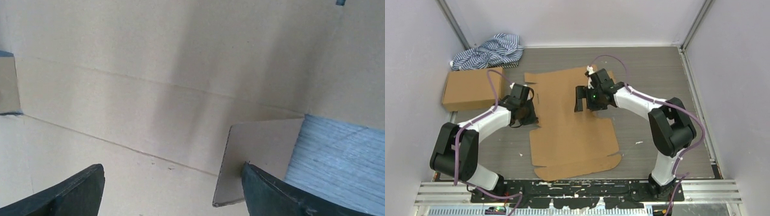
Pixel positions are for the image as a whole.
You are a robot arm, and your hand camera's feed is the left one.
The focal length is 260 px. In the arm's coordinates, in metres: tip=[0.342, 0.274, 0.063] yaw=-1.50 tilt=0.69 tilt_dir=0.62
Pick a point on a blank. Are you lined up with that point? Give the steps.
Blank: pixel (132, 76)
Where the gripper would land if it went straight down: (197, 143)
Error right in the picture ≈ -0.053 m
Error up in the picture ≈ 0.048 m
Picture right, in the arm's axes = (cos(yaw), sin(yaw)) = (cos(-1.50), sin(-1.50)) = (0.071, -0.997)
Picture up, in the arm's axes = (-sin(yaw), cos(yaw)) = (0.997, 0.071)
Move = error right × picture right + error up × picture up = -0.053 × (0.071, -0.997) + 0.048 × (0.997, 0.071) = (0.044, 0.056) m
Target = tip + move = (0.342, 0.274) + (0.044, 0.056) = (0.386, 0.330) m
Distance to move = √(0.044² + 0.056²) = 0.071 m
Lined up (within 0.02 m)? 0.071 ≥ 0.02, so no
